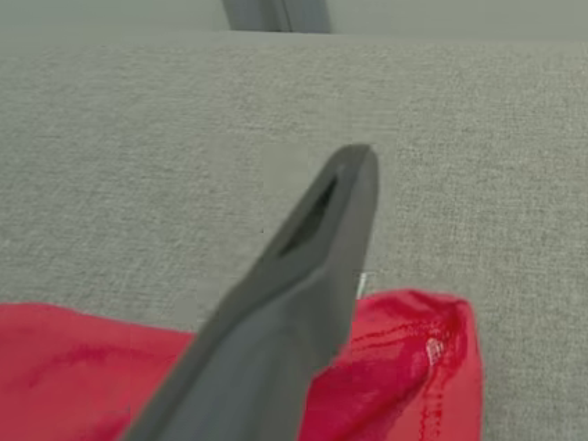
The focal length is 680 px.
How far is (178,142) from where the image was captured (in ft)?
1.087

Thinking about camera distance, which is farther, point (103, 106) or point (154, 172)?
point (103, 106)

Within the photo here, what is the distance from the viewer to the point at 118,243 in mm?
294

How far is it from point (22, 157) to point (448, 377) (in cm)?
22.4

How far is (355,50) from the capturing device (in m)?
0.372

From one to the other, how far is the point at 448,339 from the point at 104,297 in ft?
0.423

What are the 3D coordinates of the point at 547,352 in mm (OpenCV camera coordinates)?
(83, 46, 225)

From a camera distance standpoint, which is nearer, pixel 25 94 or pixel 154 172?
pixel 154 172

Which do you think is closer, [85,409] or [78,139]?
[85,409]

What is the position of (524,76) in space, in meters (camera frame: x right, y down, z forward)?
(0.114, -0.071, 0.327)

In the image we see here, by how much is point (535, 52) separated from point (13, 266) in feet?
0.838

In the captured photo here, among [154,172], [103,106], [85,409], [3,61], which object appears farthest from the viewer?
[3,61]

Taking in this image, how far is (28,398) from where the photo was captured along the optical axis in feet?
0.804

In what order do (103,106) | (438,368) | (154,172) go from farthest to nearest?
(103,106), (154,172), (438,368)

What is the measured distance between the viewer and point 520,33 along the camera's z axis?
641 mm

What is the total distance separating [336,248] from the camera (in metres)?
0.091

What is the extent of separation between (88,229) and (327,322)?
0.747 feet

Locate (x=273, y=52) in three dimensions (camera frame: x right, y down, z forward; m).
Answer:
(-0.012, -0.093, 0.386)

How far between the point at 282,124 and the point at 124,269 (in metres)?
0.093

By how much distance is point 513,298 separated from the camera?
240 mm

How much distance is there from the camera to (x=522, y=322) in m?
0.234

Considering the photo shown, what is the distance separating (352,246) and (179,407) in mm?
31

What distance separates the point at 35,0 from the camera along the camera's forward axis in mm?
813
